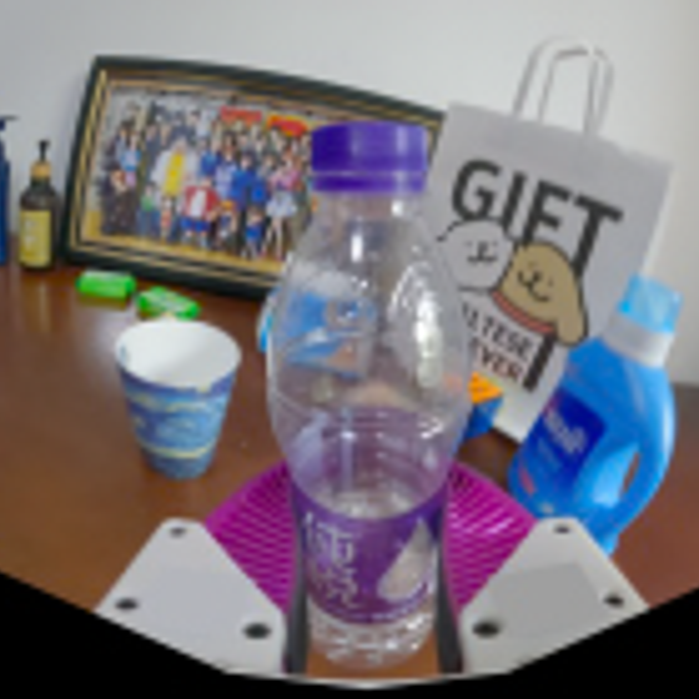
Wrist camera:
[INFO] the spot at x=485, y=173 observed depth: 46.3 cm.
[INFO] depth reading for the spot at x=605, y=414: 29.6 cm.
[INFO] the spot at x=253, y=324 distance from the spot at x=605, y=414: 45.8 cm.
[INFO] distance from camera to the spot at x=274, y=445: 40.3 cm.
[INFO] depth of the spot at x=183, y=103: 55.7 cm.
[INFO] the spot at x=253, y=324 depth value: 60.2 cm.
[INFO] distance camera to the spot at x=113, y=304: 54.4 cm.
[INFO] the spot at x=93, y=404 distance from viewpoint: 37.1 cm.
